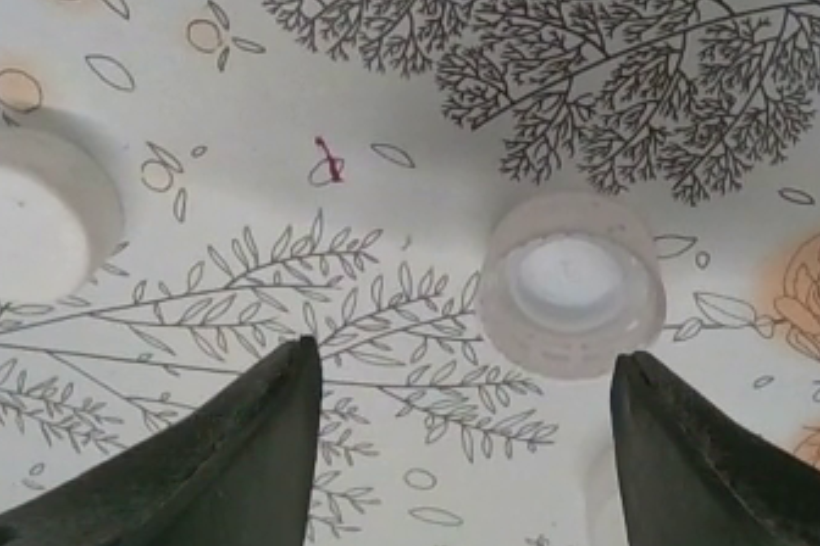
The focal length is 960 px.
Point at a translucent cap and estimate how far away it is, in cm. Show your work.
Pixel: (569, 283)
Edges: (572, 193), (572, 379)
Size in the image = 379 - 193 = 186 px
Real size ~ 3.2 cm
Distance = focal length * real size / size in the image = 960 * 3.2 / 186 = 16.5 cm
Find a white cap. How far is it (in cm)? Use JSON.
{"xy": [28, 210], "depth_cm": 15.9}
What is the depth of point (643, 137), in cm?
15.4
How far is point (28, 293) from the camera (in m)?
0.17
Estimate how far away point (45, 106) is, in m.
0.16
